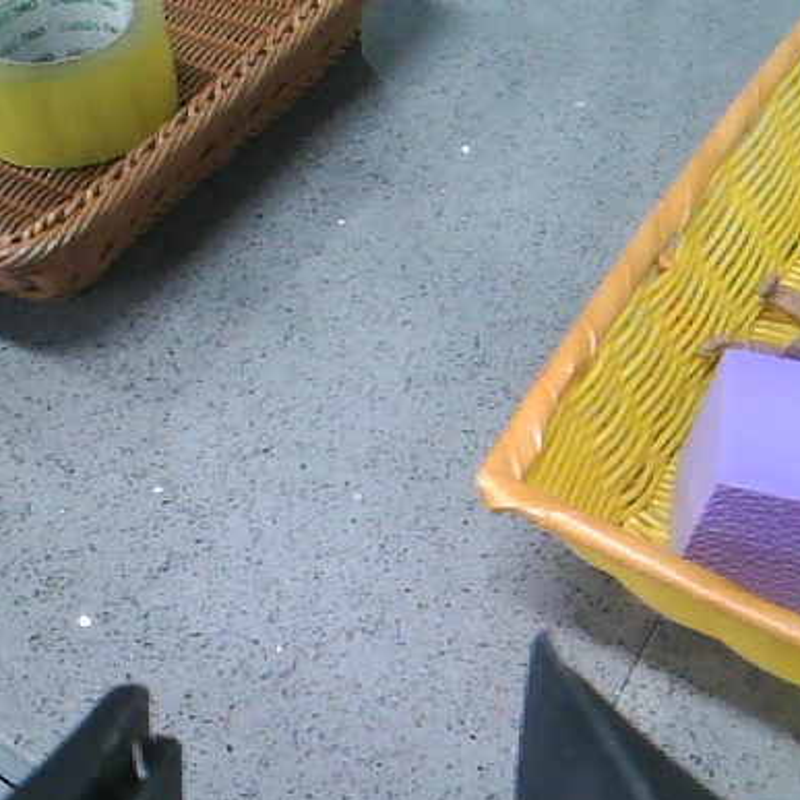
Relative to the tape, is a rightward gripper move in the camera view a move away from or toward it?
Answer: away from
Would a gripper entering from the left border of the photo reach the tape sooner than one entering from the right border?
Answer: yes
